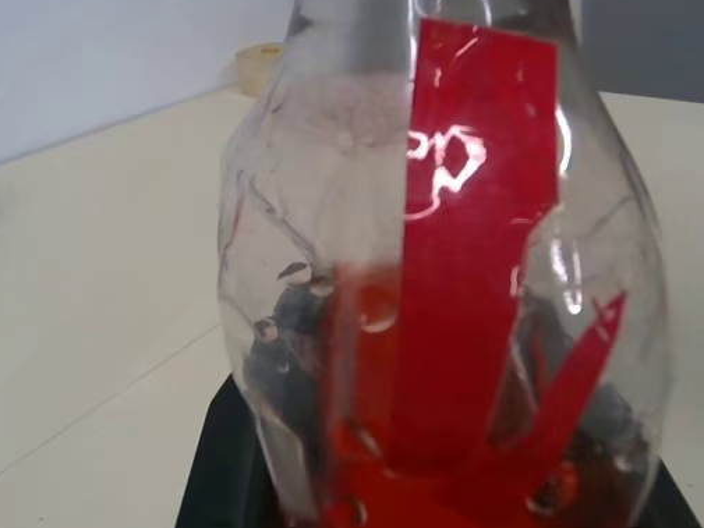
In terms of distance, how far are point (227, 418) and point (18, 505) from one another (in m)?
0.217

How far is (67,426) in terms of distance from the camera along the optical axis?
0.853 ft

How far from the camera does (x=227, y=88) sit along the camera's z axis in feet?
2.516

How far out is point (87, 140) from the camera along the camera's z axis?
62.6cm

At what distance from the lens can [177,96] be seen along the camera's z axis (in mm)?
724

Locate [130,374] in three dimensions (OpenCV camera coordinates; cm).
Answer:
(-11.5, 5.7, 28.7)

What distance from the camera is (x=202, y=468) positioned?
0.210 ft

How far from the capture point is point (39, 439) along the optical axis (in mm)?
255

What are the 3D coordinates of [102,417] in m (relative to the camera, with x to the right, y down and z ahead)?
(-0.119, 0.073, 0.263)

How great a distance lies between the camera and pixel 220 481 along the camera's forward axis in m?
0.062

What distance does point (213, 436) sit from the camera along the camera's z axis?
6.6 centimetres
